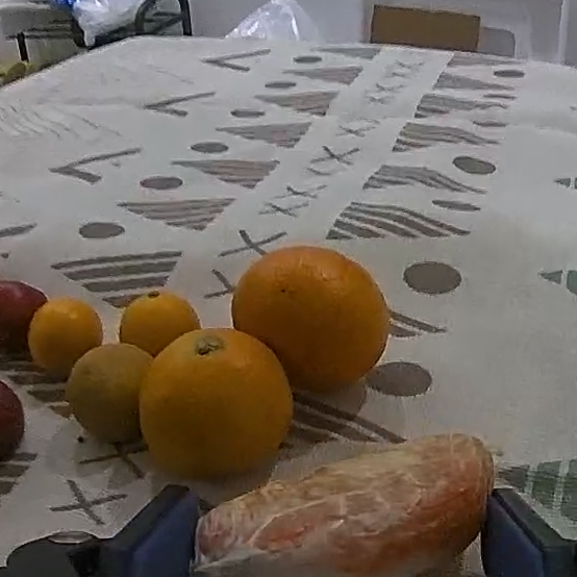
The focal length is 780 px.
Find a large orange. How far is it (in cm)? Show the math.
Location: (311, 302)
Edges: (260, 259), (371, 368)
Span in the image = √((371 - 260)² + (368 - 259)²) = 156 px
True span ≈ 4.1 cm
Distance from the camera = focal length × true span / span in the image = 780 × 4.1 / 156 = 20.5 cm
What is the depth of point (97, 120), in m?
0.401
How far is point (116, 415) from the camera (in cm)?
19.6
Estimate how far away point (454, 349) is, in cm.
22.8
